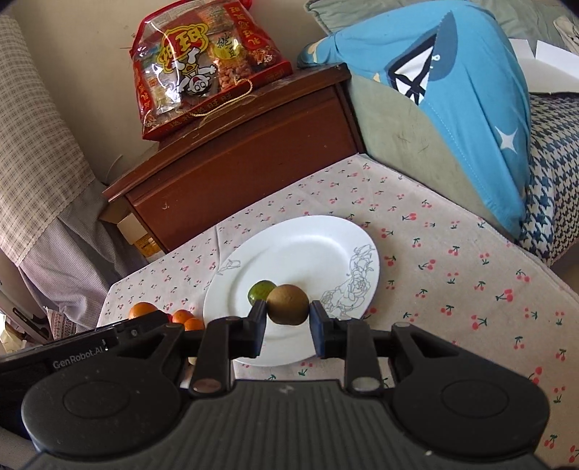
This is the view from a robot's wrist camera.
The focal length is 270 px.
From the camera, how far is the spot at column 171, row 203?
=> 46.6 centimeters or so.
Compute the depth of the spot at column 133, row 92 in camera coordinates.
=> It's about 65.0 centimeters away.
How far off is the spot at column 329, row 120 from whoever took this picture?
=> 42.9 centimeters.
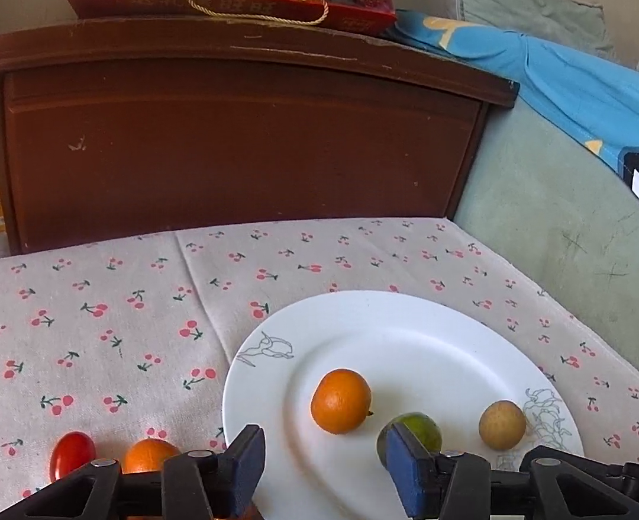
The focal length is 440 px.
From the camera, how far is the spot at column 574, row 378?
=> 27.9 centimeters or so.
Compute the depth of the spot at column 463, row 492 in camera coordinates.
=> It's about 7.6 centimeters away.
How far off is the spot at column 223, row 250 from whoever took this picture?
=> 32.6 centimeters.
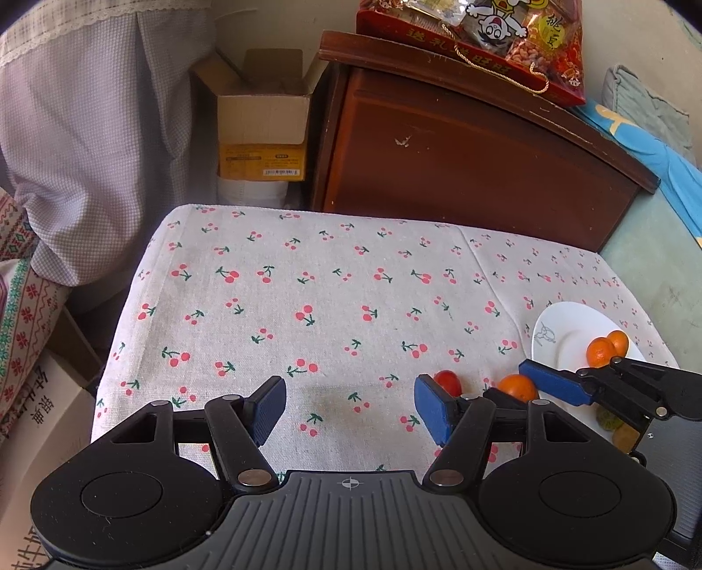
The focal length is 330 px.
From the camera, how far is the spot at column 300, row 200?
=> 47.6 centimeters or so.
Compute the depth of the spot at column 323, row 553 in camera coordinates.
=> It's about 4.1 centimeters away.
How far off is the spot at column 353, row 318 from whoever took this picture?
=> 22.5 centimeters.
